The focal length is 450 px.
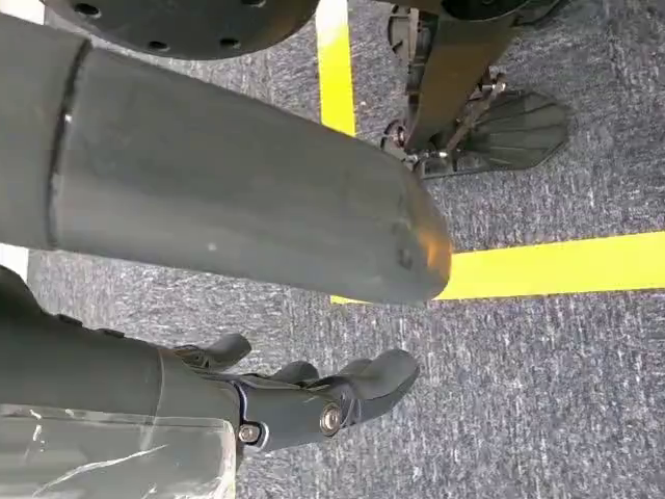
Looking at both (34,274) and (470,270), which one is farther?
(34,274)

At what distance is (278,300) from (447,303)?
310mm

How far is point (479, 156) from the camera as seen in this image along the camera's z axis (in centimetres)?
63.9

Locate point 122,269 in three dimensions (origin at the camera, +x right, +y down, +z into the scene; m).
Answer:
(-0.524, 0.051, 1.079)

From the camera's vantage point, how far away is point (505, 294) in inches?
24.50

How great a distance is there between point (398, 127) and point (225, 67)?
45.5 cm

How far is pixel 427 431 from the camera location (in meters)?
0.663

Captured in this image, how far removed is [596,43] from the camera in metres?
0.589

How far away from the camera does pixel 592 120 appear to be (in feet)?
1.917

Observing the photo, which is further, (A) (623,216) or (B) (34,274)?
(B) (34,274)

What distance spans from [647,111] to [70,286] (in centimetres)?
129.1

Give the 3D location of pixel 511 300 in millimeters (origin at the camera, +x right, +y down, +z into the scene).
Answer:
(238, 69, 618)

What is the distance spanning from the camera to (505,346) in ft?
2.028

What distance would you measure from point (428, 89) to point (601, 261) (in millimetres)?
328

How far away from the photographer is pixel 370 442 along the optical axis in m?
0.707

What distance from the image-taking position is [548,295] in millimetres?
597

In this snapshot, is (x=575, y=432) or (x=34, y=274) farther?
(x=34, y=274)

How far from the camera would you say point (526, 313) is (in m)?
0.608

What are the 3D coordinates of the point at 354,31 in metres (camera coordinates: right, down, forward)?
(0.037, -0.377, 0.783)

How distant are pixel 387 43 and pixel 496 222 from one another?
13.96 inches

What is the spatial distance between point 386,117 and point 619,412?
51.7 centimetres
